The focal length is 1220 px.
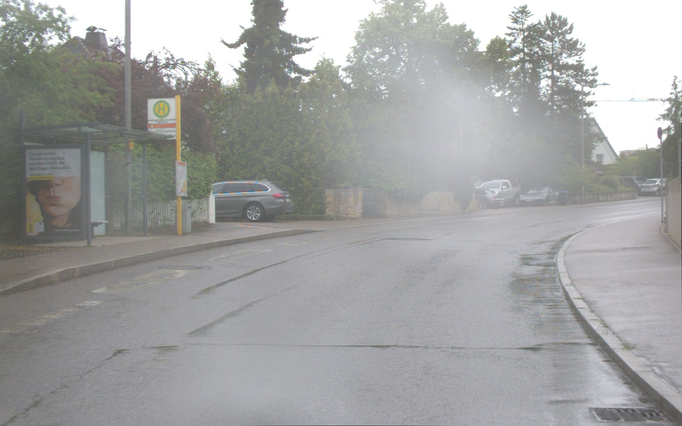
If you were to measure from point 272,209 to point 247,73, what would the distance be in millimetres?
14114

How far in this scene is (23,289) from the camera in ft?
53.7

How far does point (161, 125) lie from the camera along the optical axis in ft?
97.2

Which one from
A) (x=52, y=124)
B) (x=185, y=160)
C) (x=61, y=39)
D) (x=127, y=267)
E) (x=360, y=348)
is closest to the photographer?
(x=360, y=348)

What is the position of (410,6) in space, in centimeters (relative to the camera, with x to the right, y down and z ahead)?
(318, -887, 5357)

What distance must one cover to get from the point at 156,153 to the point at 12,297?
1579 centimetres

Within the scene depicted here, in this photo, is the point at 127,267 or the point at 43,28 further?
the point at 43,28

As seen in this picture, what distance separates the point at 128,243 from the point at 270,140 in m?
24.3

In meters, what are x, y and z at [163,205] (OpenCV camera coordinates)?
(-4.63, -0.10, 32.13)

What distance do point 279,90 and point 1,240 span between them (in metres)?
25.7

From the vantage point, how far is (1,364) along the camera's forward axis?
1014 cm

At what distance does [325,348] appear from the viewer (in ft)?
37.5

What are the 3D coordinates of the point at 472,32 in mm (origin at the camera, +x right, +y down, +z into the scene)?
(5848, -7664, 53292)

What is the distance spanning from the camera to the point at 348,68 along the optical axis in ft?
188

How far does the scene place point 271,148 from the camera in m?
48.1

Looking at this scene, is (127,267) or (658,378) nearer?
(658,378)

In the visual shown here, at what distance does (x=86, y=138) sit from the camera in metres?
26.7

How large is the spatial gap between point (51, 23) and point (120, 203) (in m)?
7.82

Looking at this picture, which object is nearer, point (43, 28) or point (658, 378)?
point (658, 378)

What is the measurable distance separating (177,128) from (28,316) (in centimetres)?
1612

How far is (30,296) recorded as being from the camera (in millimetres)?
15822

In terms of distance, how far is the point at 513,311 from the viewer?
14809 millimetres

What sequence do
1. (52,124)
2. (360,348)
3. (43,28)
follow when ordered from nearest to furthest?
(360,348) < (43,28) < (52,124)
